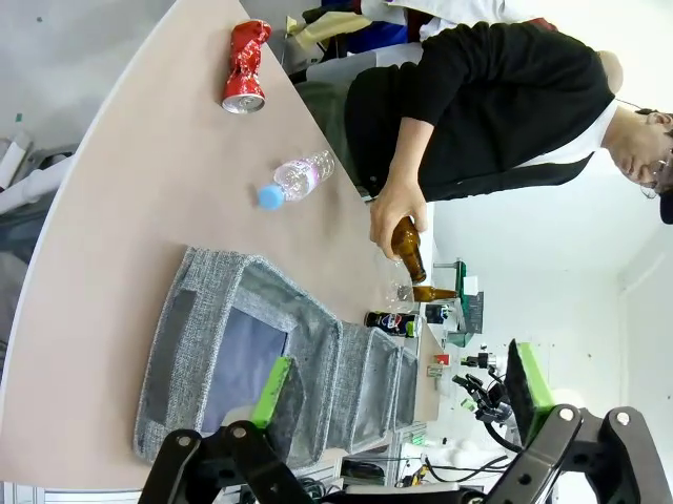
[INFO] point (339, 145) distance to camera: 813 millimeters
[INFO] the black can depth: 898 millimeters
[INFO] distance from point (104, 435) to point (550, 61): 898 millimeters
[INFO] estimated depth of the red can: 415 millimeters
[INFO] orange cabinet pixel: not in frame
